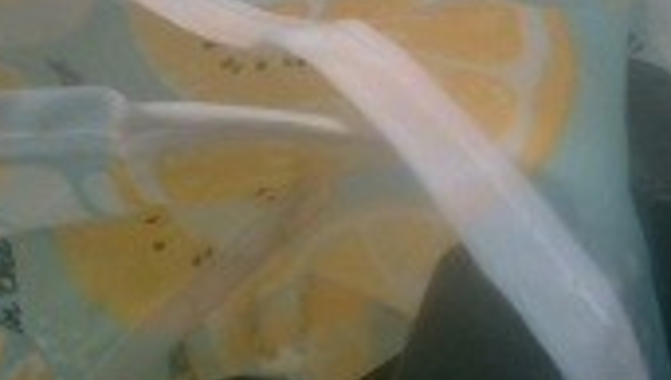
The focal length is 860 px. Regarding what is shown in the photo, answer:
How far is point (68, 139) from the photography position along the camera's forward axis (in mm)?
136

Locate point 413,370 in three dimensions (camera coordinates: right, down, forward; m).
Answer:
(0.006, 0.013, 0.064)

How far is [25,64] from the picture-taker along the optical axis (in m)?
0.158

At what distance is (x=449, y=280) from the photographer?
0.244 ft

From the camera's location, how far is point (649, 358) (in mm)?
70

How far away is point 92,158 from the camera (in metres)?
0.137

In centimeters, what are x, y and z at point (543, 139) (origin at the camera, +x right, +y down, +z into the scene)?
(2.0, -0.5, 8.2)

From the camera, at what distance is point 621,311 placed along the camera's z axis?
0.229 ft

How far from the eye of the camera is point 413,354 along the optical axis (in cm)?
6.6

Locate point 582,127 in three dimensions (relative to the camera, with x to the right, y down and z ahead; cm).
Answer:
(2.5, -0.6, 8.5)

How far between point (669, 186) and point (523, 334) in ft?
0.079

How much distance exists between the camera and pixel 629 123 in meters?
0.089

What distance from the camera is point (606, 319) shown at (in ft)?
0.223
